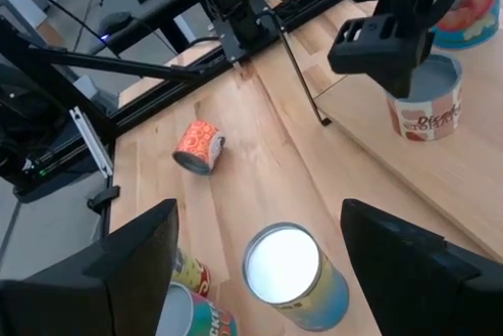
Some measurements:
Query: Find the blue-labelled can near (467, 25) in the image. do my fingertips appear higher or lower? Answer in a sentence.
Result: The fingertips are lower in the image.
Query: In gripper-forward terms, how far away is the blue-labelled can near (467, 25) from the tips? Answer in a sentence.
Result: The along-axis distance from the fingertips to the blue-labelled can near (467, 25) works out to 11.1 inches.
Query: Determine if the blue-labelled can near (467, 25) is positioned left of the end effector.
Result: No.
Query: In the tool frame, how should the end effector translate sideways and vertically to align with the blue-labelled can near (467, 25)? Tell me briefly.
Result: You'd move 9.4 inches right and 2.4 inches up.
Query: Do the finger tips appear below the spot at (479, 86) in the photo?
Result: Yes.
